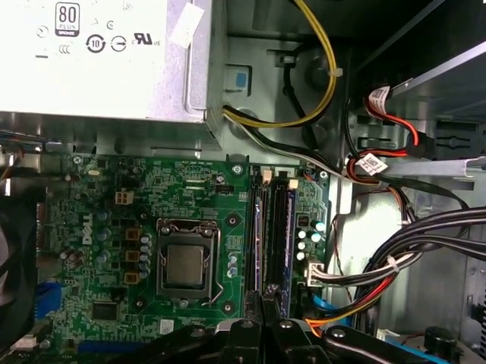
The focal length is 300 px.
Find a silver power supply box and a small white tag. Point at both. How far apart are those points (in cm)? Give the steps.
Silver power supply box: at (92, 76), depth ≈ 10.8 cm
Small white tag: at (372, 162), depth ≈ 17.9 cm
Gap across the image ≈ 13.5 cm
Depth gap = 17.9 − 10.8 = 7.1 cm
Straight-line distance = √(gap across the image² + depth gap²) = √(13.5² + 7.1²) = 15.3 cm
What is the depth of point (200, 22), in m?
0.108
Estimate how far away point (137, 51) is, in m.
0.108
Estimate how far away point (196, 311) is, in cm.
25.6
